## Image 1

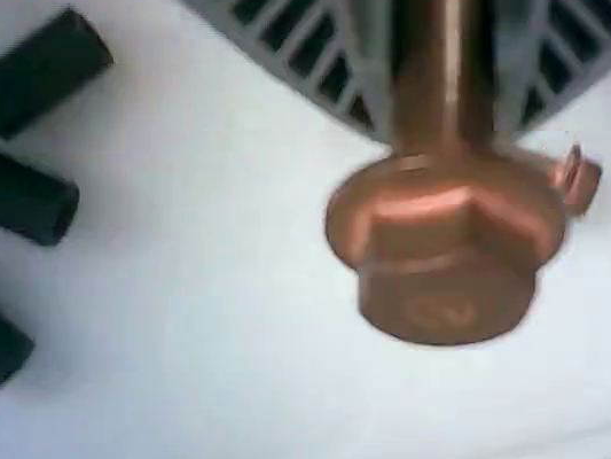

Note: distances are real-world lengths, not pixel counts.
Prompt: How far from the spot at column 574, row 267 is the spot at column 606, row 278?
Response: 2 cm

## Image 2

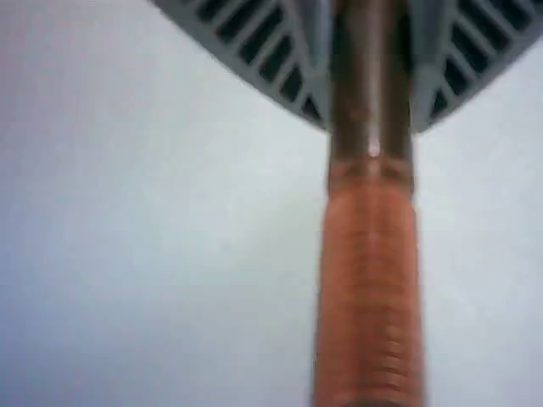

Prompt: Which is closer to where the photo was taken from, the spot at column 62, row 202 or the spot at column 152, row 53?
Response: the spot at column 152, row 53

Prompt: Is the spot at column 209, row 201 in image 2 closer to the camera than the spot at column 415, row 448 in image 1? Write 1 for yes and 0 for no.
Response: 1

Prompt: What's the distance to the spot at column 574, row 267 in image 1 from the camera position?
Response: 30 cm

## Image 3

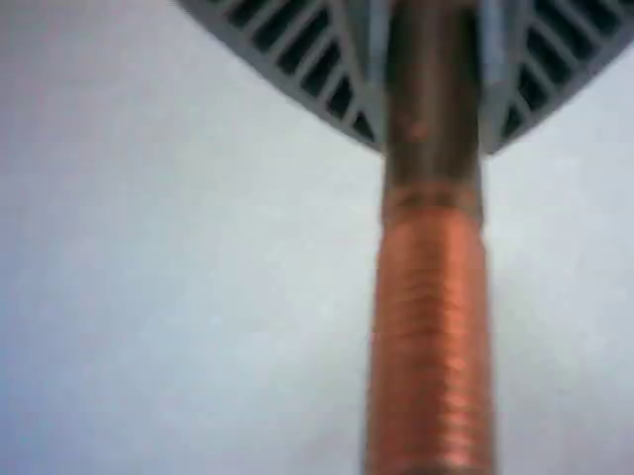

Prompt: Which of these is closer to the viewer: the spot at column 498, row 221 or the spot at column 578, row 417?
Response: the spot at column 498, row 221

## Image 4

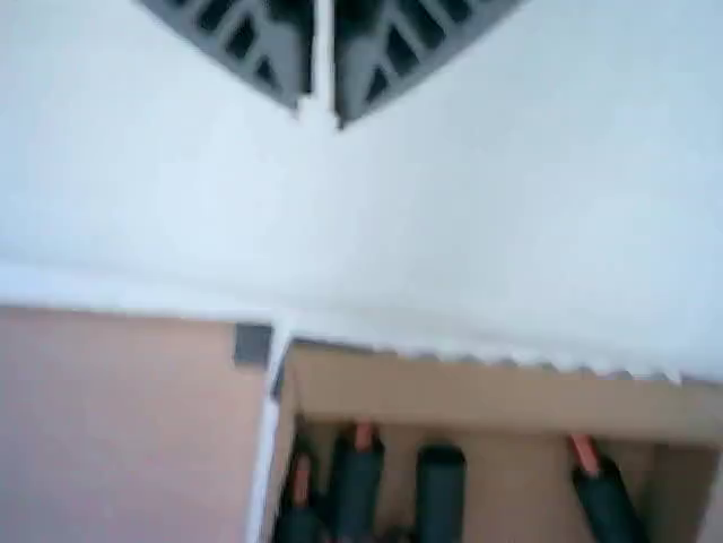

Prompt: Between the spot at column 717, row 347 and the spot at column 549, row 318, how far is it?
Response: 11 cm

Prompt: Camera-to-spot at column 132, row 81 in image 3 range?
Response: 14 cm

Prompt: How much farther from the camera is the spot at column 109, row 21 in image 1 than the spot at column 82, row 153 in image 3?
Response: 13 cm

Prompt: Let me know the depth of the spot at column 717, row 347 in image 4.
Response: 33 cm

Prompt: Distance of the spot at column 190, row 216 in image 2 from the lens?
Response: 16 cm

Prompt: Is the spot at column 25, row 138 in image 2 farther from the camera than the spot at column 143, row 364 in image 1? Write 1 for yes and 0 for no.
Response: 0

